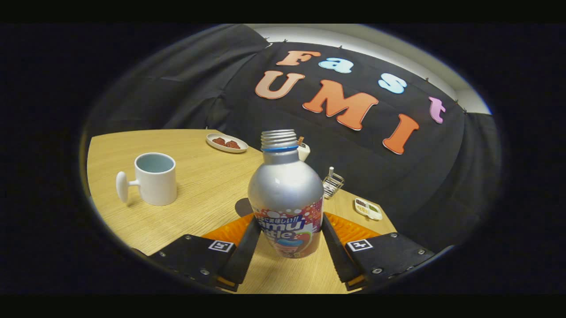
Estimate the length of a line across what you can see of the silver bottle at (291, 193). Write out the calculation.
True size: about 6.2 cm
Endpoints: (248, 193), (323, 193)
Size in pixels = 323 - 248 = 75 px
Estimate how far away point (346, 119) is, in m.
0.739
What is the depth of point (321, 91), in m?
0.756
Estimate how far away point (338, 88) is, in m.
0.719
